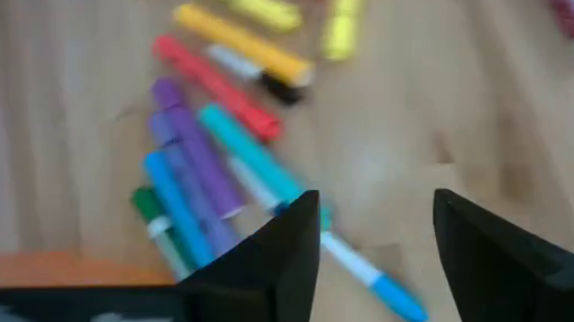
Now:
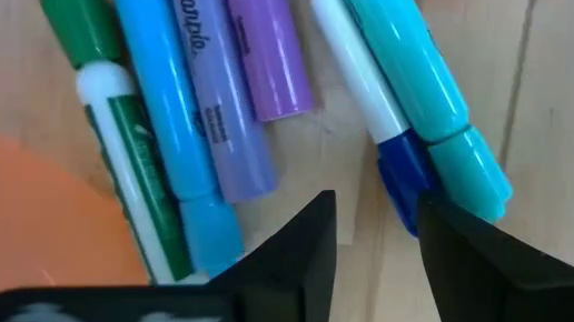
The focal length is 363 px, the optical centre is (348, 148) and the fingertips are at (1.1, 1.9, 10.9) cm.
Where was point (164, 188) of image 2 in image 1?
[193, 263]
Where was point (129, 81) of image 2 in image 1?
[170, 221]
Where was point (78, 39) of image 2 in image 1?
[147, 211]
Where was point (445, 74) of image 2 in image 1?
[288, 176]
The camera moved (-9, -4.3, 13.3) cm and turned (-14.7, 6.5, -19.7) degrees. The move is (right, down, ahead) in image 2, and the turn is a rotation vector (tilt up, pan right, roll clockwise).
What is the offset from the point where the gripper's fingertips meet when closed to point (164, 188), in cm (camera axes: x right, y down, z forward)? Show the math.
Match in image 1: (193, 263)
Lens distortion: small
Without the rotation = (193, 263) rotated by (14.7, -6.5, 19.7) degrees = (132, 105)
Disparity in y = 105 - 188 = -83 px
Pixels from centre = 105 - 148 = -43 px
Depth = (focal length * move down - pixels from centre * move ahead) / disparity = (363 * (-4.3) - (-43) * 13.3) / (-83) = (-1560.9 - (-571.9)) / (-83) = -989 / (-83) = 11.9 cm
Right of the camera = (x - centre x) * depth / focal length = (164 - 348) * 11.9 / 363 = -6.0 cm
Down from the camera = (y - centre y) * depth / focal length = (188 - 148) * 11.9 / 363 = 1.3 cm
From the fingertips = (right, down, depth) - fingertips = (-6.0, 1.3, 11.9) - (1.1, 1.9, 10.9) = (-7.1, -0.6, 1.0) cm
Is that point where the fingertips would close? no
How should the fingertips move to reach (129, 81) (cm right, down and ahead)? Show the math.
Match in image 1: (170, 221)
Lens distortion: small
Without the rotation = (170, 221) rotated by (14.7, -6.5, 19.7) degrees = (116, 54)
Disparity in y = 54 - 81 = -27 px
Pixels from centre = 54 - 148 = -94 px
Depth = (focal length * move down - pixels from centre * move ahead) / disparity = (363 * (-4.3) - (-94) * 13.3) / (-27) = (-1560.9 - (-1250.2)) / (-27) = -310.7 / (-27) = 11.5 cm
Right of the camera = (x - centre x) * depth / focal length = (129 - 348) * 11.5 / 363 = -6.9 cm
Down from the camera = (y - centre y) * depth / focal length = (81 - 148) * 11.5 / 363 = -2.1 cm
From the fingertips = (right, down, depth) - fingertips = (-6.9, -2.1, 11.5) - (1.1, 1.9, 10.9) = (-8.0, -4.0, 0.6) cm
Is that point where the fingertips would close? no
